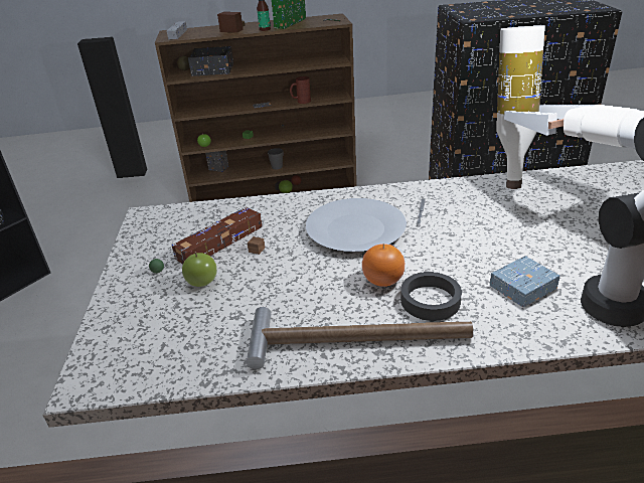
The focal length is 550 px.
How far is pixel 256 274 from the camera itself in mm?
1001

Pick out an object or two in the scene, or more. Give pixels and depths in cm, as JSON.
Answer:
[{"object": "box", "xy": [218, 234], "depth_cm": 105.5}, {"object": "bottle", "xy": [518, 93], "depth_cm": 100.2}, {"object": "cube", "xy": [256, 245], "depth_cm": 104.1}]

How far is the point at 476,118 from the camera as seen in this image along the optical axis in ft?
5.88

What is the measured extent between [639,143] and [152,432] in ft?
5.27

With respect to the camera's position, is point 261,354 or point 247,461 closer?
point 247,461

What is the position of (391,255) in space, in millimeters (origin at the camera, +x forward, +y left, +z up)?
(915, -117, -23)

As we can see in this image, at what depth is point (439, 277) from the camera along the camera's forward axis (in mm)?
924

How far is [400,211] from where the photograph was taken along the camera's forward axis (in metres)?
1.12

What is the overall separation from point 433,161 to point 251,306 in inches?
54.73

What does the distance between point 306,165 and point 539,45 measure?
79.36 inches

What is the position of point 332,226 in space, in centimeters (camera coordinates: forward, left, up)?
(111.3, -2.1, 3.0)

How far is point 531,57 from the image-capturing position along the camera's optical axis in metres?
0.98

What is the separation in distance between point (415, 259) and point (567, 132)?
33.5cm

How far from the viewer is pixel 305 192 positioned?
1.25 metres

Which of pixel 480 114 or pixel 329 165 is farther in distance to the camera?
pixel 329 165

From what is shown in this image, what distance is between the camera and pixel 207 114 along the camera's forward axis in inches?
104.66

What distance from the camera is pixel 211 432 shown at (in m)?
1.77
